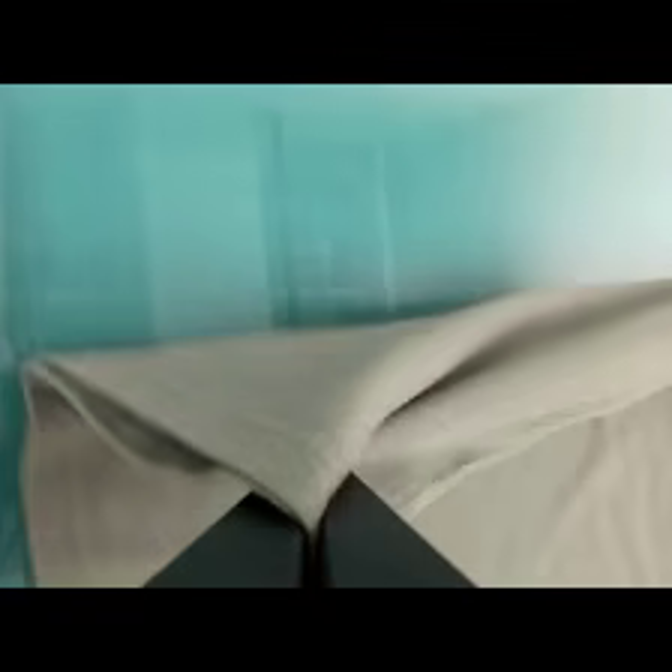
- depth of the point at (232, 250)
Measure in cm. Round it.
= 27
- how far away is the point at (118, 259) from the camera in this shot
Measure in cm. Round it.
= 25
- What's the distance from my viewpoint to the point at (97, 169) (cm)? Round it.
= 24
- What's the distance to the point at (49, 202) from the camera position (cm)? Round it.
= 24
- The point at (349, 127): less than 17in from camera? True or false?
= True
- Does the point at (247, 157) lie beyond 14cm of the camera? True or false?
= True
